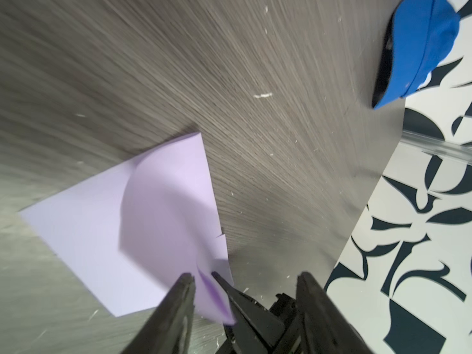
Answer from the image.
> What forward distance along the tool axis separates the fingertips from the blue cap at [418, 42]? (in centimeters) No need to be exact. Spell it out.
thirty-one centimetres
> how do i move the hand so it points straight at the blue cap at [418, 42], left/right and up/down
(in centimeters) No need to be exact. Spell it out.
twenty-seven centimetres right / nine centimetres up
